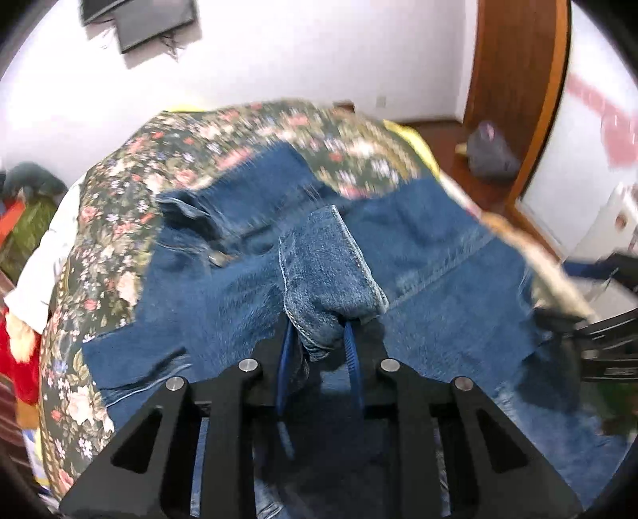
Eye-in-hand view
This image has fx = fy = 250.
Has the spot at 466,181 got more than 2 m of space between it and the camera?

no

